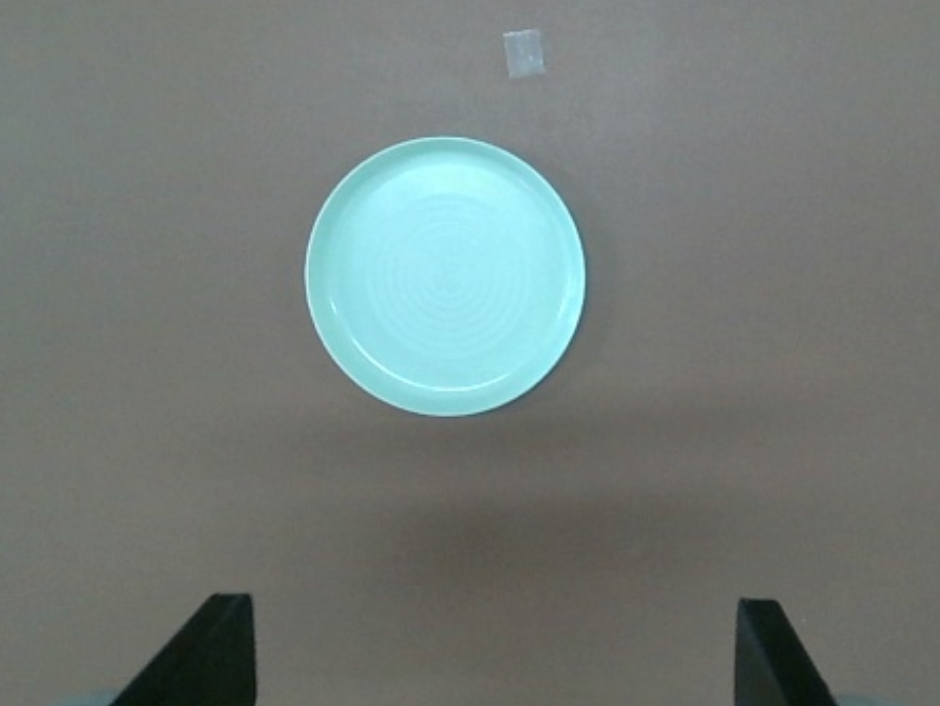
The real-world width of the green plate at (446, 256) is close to 7.2 inches.
